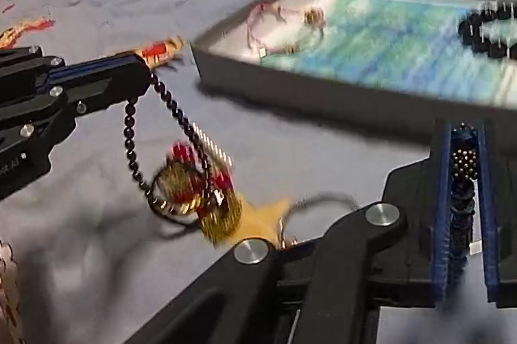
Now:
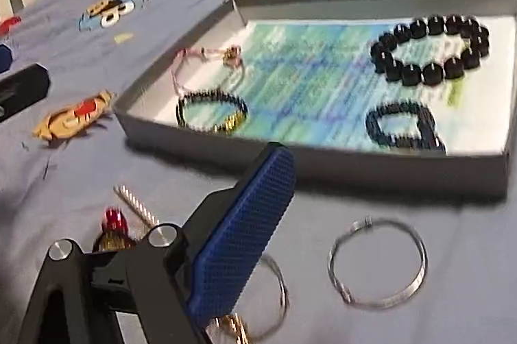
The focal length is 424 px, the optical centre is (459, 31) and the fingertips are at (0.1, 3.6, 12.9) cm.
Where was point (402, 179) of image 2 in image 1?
[493, 134]
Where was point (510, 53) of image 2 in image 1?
out of view
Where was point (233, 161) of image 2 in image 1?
[317, 109]
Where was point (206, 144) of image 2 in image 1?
[289, 89]
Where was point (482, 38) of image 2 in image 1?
out of view
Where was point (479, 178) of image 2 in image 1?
out of view
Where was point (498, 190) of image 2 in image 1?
out of view
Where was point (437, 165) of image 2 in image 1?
out of view
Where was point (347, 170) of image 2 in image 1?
[440, 123]
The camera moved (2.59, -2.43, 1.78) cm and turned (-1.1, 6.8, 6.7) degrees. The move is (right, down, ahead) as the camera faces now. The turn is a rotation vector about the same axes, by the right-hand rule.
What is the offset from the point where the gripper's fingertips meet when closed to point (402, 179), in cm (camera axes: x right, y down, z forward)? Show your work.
In image 1: (493, 134)
Lens distortion: too large to triangulate
Depth ≈ 19.7 cm
Right of the camera ≈ -2.8 cm
Down from the camera ≈ 7.3 cm
Offset = (right, down, depth) − fingertips = (-2.8, 7.3, 19.7) − (0.1, 3.6, 12.9) = (-2.9, 3.7, 6.8) cm
Would closing now pinch that exact spot? no
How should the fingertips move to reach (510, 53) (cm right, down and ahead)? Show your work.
In image 1: out of view, so can't triangulate
Depth ≈ 30.5 cm
Right of the camera = (x − centre x) × depth / focal length = (510 − 459) × 30.5 / 424 = 3.7 cm
Down from the camera = (y − centre y) × depth / focal length = (53 − 31) × 30.5 / 424 = 1.6 cm
Offset = (right, down, depth) − fingertips = (3.7, 1.6, 30.5) − (0.1, 3.6, 12.9) = (3.6, -2.0, 17.6) cm
Would closing now pinch that exact spot? no
